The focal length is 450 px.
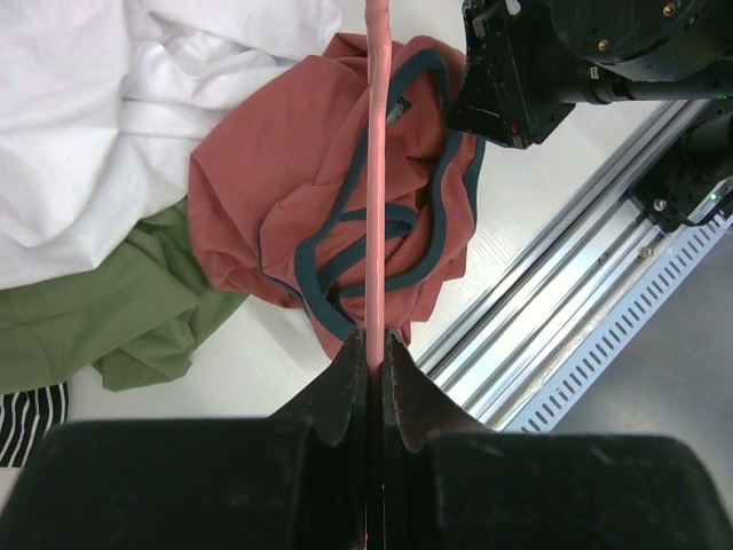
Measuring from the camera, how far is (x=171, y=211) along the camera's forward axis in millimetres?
391

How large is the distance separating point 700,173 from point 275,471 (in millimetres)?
603

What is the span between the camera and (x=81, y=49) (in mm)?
313

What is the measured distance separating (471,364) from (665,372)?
22.6cm

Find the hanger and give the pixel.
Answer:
[373,172]

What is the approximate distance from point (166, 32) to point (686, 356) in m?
0.619

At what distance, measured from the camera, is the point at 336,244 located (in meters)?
0.383

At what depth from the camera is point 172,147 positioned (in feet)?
1.212

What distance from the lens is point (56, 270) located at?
321 mm

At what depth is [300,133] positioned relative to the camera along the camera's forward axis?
0.356 metres

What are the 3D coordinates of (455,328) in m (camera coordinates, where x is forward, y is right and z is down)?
(0.465, 0.086, 0.054)

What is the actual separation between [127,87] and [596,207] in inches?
18.25

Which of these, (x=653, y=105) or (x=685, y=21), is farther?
(x=653, y=105)

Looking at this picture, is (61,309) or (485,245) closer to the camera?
(61,309)

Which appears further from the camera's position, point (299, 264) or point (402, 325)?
point (402, 325)

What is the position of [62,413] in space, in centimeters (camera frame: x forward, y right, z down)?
(38.9, -27.2, 12.1)

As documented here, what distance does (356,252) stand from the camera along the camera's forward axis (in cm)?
38.6

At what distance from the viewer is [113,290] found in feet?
1.199
